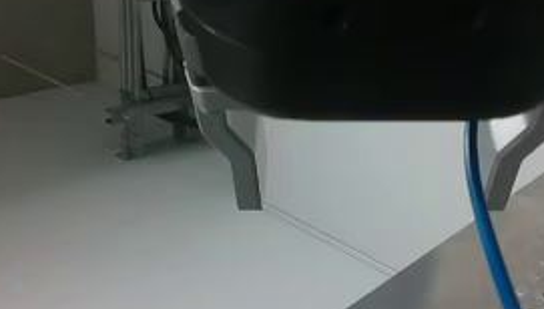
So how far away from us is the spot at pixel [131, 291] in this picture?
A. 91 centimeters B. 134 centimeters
B
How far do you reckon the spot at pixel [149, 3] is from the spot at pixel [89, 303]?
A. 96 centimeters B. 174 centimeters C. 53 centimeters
A
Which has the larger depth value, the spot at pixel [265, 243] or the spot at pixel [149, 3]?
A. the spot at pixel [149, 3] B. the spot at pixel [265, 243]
A
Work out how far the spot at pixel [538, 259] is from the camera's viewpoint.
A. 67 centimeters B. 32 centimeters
B
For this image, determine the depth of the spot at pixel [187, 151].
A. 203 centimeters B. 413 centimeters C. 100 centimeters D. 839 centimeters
A
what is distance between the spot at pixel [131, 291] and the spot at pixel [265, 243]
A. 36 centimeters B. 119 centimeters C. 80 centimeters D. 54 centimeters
A
